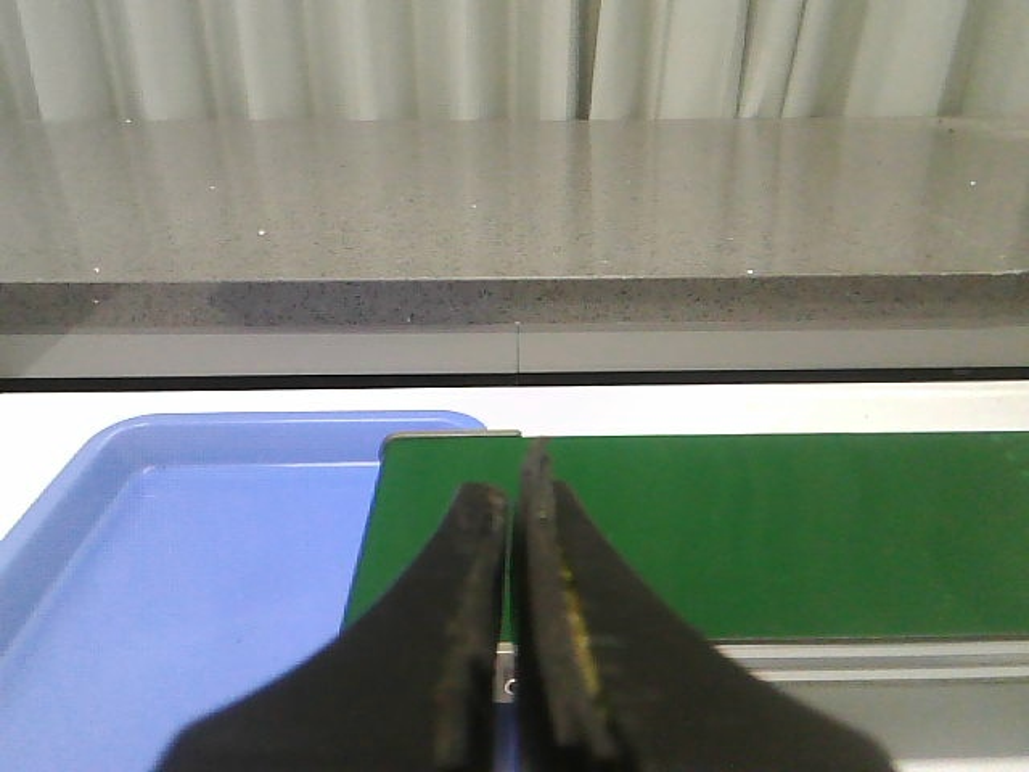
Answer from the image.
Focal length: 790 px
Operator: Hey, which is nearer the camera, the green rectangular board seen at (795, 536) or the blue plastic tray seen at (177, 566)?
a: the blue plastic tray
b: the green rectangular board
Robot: b
